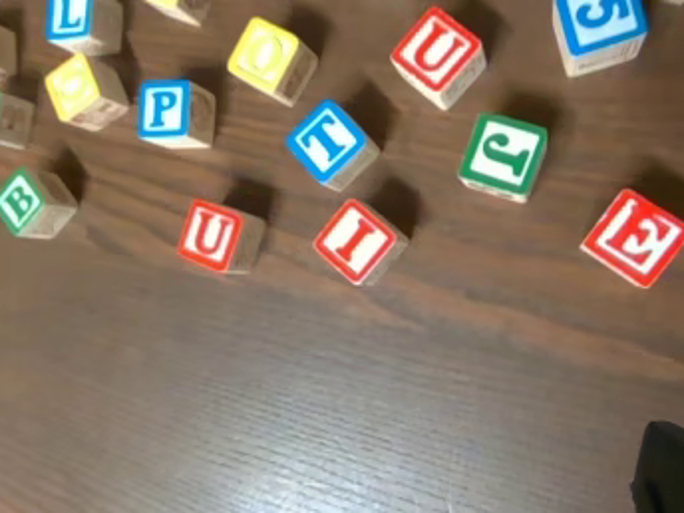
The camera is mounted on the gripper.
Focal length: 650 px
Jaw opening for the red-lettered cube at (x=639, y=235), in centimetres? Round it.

3 cm, roughly.

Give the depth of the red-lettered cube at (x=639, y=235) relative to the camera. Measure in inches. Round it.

The depth is 10 in.

